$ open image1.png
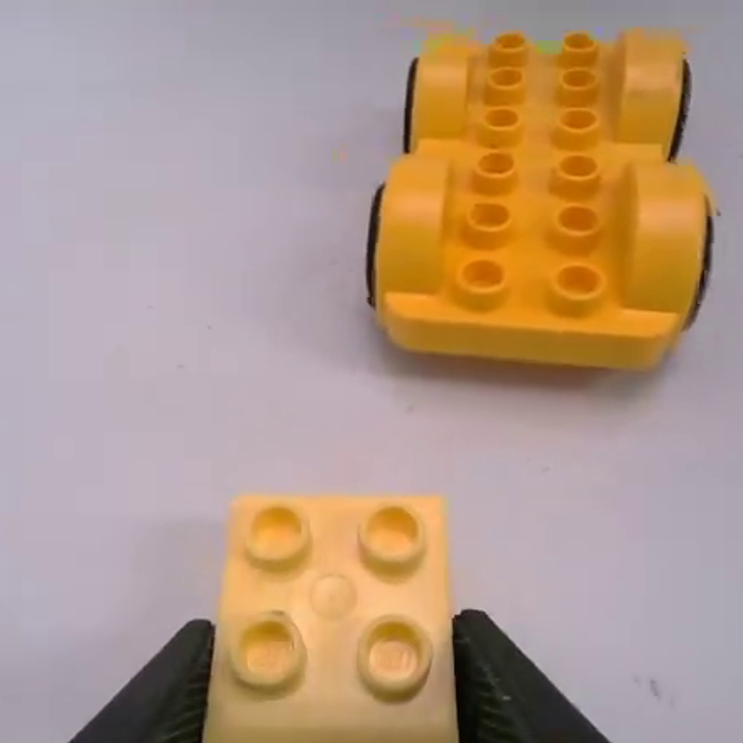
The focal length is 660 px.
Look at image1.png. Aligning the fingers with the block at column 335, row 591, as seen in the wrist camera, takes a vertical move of 10 mm up.
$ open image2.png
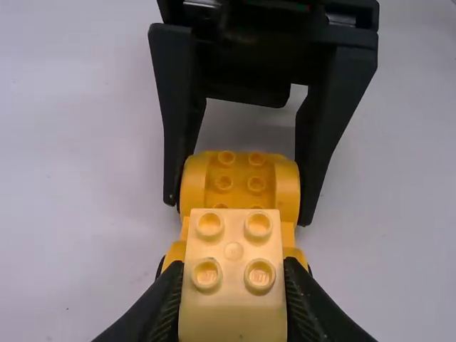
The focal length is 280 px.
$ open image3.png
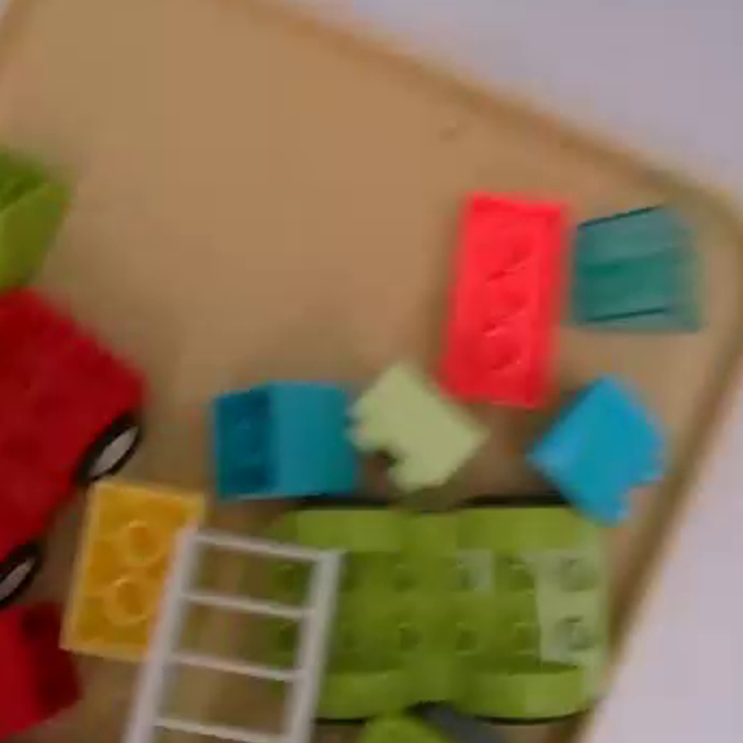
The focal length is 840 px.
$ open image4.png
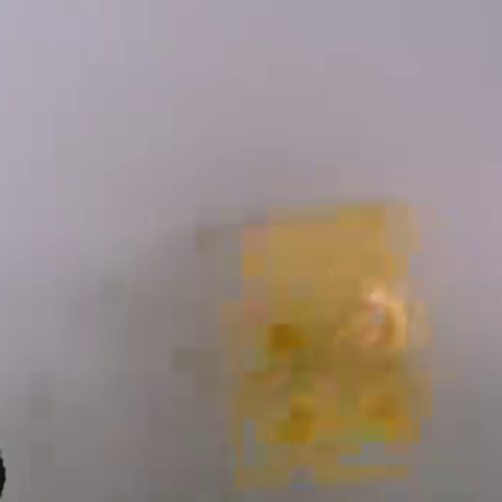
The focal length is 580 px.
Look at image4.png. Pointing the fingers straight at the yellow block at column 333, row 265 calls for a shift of 12 mm to the right and 10 mm up.
